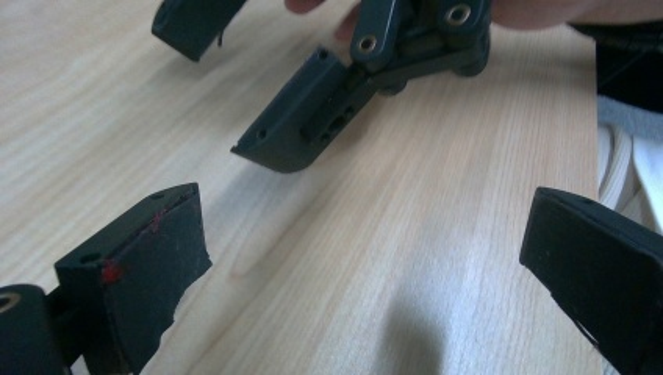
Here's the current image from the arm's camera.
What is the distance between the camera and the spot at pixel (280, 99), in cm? Around 9.5 cm.
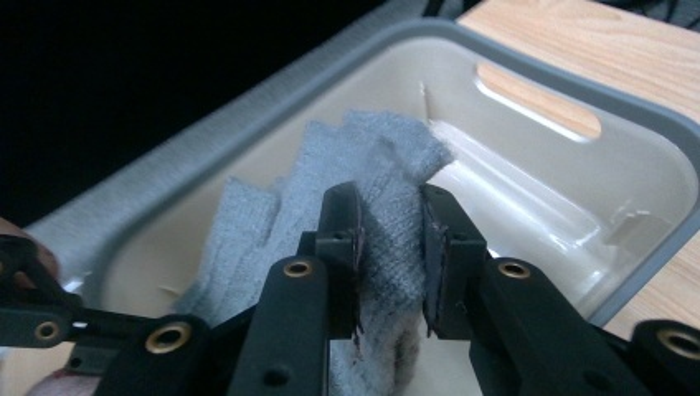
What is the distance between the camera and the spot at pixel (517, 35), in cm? Around 33.4 cm.
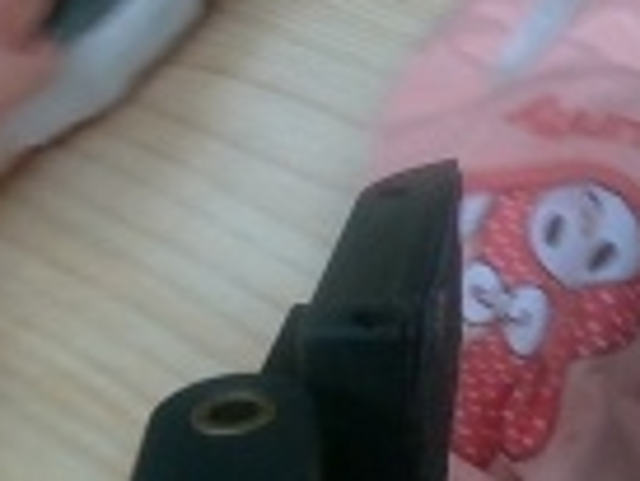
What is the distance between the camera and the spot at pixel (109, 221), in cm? Around 21.2 cm.
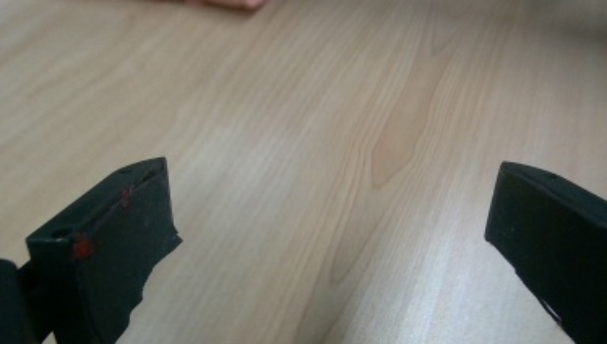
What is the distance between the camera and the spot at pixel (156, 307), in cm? Around 16.0 cm.
